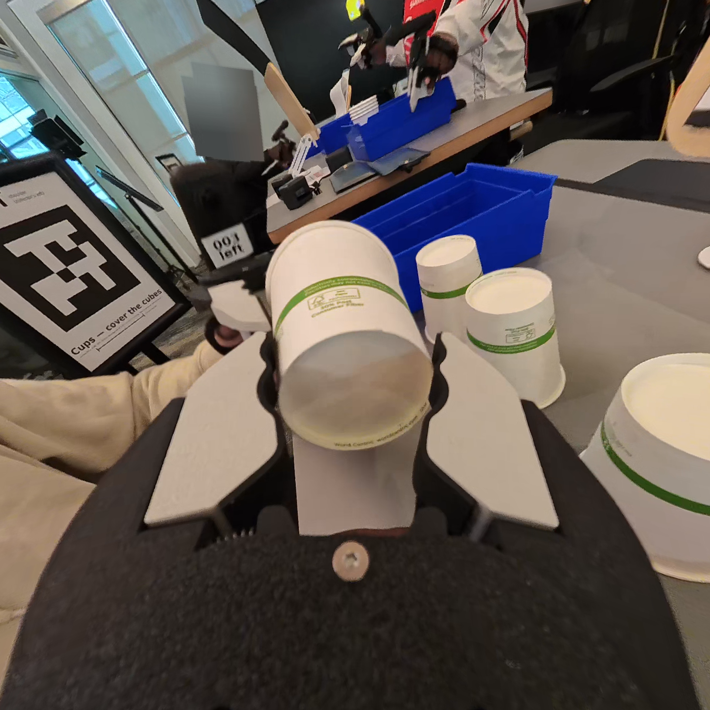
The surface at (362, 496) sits 28 cm from the camera.
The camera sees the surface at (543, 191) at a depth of 37 cm.
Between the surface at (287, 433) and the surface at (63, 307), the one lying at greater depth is the surface at (63, 307).
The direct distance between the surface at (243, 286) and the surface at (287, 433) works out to 23 cm.
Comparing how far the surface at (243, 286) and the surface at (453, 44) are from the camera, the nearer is the surface at (243, 286).
